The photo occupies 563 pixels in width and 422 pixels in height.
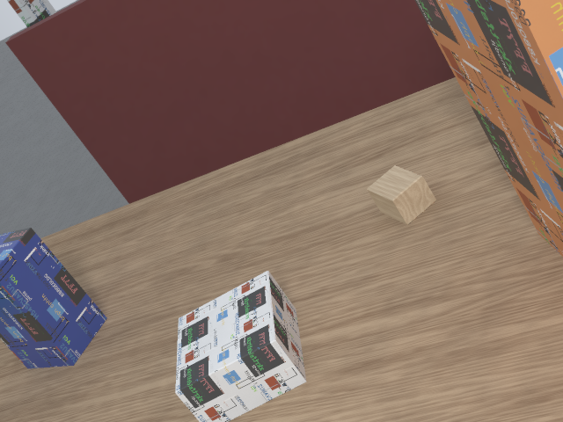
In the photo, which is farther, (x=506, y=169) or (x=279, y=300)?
(x=279, y=300)

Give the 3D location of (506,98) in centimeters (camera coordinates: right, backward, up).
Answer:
(13.3, -57.8, 6.6)

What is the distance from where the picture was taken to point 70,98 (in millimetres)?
1448

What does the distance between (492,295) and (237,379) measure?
20.3cm

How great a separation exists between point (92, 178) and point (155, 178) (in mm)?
1861

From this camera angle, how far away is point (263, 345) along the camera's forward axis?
0.739m

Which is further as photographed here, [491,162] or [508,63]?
[491,162]

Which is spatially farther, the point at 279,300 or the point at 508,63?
the point at 279,300

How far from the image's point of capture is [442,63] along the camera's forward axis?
1.284 metres

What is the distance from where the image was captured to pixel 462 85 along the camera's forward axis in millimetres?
677

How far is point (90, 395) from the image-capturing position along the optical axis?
91.7 centimetres

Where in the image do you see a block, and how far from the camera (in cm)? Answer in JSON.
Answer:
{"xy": [401, 194], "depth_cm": 84.4}

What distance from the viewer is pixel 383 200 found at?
86.3 centimetres

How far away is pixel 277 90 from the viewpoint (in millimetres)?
1364

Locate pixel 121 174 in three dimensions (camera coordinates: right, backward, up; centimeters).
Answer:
(-24.8, -151.7, 5.7)

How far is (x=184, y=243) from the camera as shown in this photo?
3.486 ft

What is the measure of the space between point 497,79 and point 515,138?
62 millimetres

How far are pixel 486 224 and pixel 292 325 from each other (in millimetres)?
179
